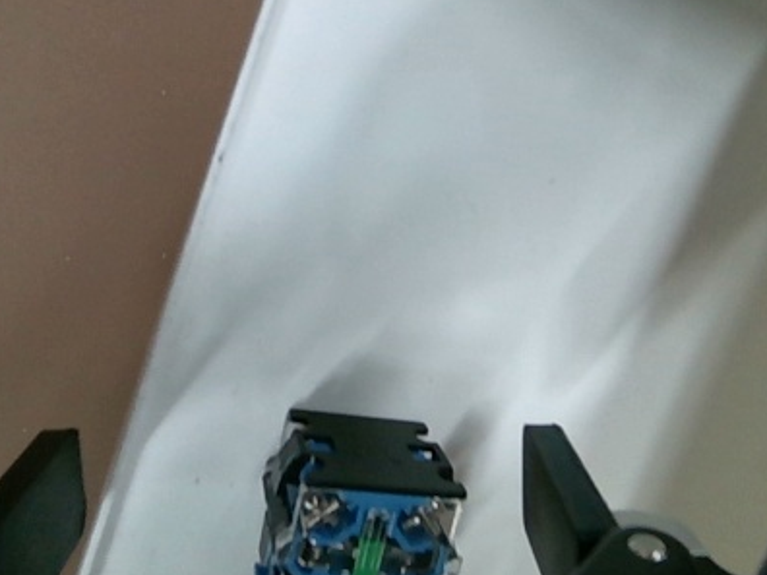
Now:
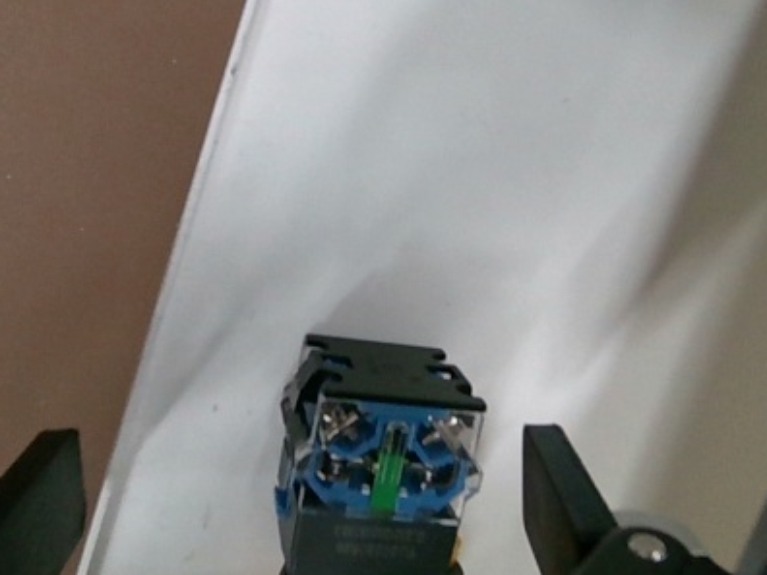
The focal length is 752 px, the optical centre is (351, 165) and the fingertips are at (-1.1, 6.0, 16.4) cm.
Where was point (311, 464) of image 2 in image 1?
[292, 552]
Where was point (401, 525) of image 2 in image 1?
out of view
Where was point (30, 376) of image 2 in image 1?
[12, 404]
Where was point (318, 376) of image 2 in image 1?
[300, 460]
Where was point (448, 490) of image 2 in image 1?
out of view
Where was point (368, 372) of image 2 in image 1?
[350, 455]
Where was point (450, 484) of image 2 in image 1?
[429, 570]
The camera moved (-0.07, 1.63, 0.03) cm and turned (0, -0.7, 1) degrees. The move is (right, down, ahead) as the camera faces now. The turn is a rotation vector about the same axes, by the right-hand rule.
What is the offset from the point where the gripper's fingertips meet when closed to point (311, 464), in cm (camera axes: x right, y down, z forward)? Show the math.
Same point in image 1: (292, 552)
Lens distortion: small
With the camera's turn undone = (292, 552) rotated by (0, 0.7, -1) degrees = (308, 553)
Disparity in y = 553 − 464 = 89 px
Pixels from centre = 553 − 165 = 388 px
Depth = (focal length × move down − pixels from centre × move ahead) / disparity = (752 × 1.63 − 388 × 0.03) / 89 = (1225.76 − 11.64) / 89 = 1214.12 / 89 = 13.6 cm
Right of the camera = (x − centre x) × depth / focal length = (311 − 351) × 13.6 / 752 = -0.7 cm
Down from the camera = (y − centre y) × depth / focal length = (464 − 165) × 13.6 / 752 = 5.4 cm
Offset = (right, down, depth) − fingertips = (-0.7, 5.4, 13.6) − (-1.1, 6.0, 16.4) = (0.4, -0.6, -2.8) cm
Between the fingers? maybe
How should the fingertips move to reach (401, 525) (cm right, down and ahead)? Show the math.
Same point in image 1: out of view, so can't triangulate
Estimated depth ≈ 14.5 cm
Right of the camera = (x − centre x) × depth / focal length = (401 − 351) × 14.5 / 752 = 1.0 cm
Down from the camera = (y − centre y) × depth / focal length = (525 − 165) × 14.5 / 752 = 6.9 cm
Offset = (right, down, depth) − fingertips = (1.0, 6.9, 14.5) − (-1.1, 6.0, 16.4) = (2.1, 0.9, -1.9) cm
Between the fingers? maybe
